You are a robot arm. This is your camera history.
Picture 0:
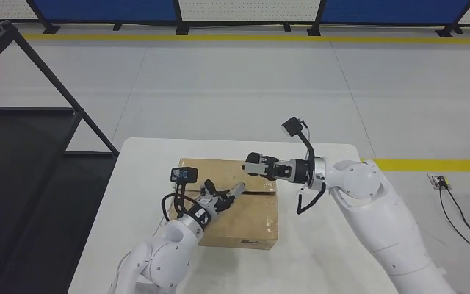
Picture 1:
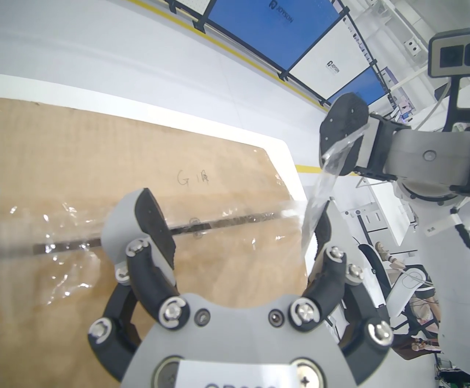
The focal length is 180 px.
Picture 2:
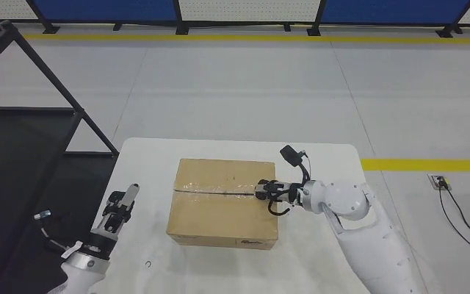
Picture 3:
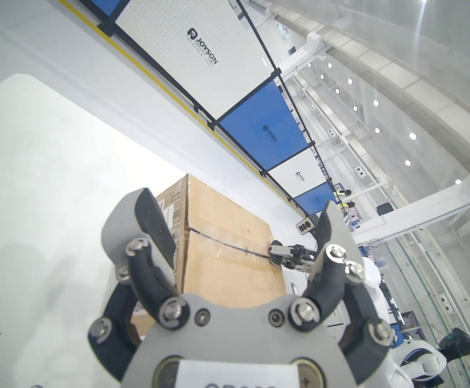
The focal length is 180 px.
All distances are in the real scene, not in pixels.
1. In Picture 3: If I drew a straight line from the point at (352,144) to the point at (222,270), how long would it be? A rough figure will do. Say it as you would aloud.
seven thousand five hundred thirty-two millimetres
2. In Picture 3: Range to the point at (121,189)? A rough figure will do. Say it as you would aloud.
three hundred seventy-seven millimetres
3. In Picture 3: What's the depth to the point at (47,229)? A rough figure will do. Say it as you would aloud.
two hundred forty-eight millimetres
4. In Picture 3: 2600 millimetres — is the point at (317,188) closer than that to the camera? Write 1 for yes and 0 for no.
0
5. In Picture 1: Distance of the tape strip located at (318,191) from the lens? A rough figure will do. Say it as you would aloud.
one hundred four millimetres
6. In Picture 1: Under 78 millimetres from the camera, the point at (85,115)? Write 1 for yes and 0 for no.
0
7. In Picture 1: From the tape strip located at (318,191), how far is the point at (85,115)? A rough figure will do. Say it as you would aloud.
one hundred ninety-six millimetres
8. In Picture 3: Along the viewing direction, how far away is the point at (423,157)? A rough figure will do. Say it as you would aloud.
four thousand eight hundred sixty millimetres
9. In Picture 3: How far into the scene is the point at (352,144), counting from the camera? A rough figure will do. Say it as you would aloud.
six thousand two hundred fifty-nine millimetres
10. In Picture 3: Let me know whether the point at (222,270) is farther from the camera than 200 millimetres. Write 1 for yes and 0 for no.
1
